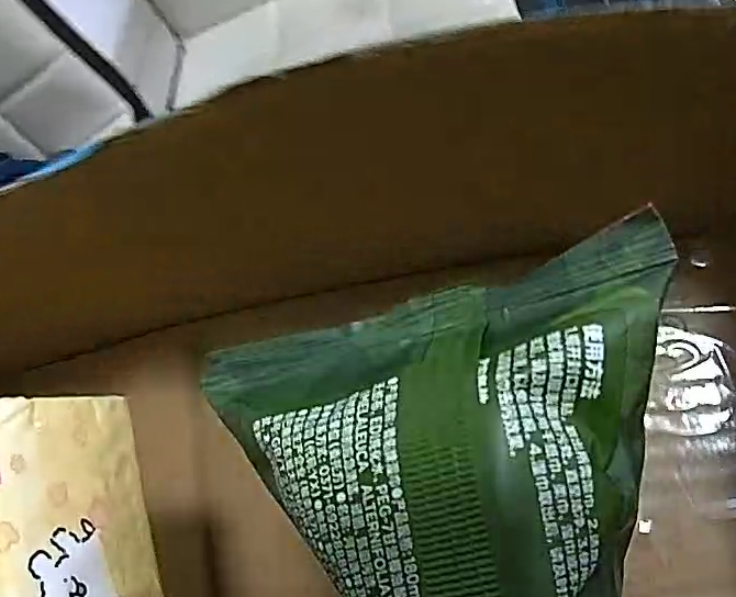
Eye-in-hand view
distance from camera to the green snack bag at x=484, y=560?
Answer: 0.071 metres.
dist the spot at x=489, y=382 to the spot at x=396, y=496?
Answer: 0.017 metres.
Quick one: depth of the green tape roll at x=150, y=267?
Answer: I don't see the green tape roll anywhere in the frame.
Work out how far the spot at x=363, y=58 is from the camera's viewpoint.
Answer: 0.122 metres.
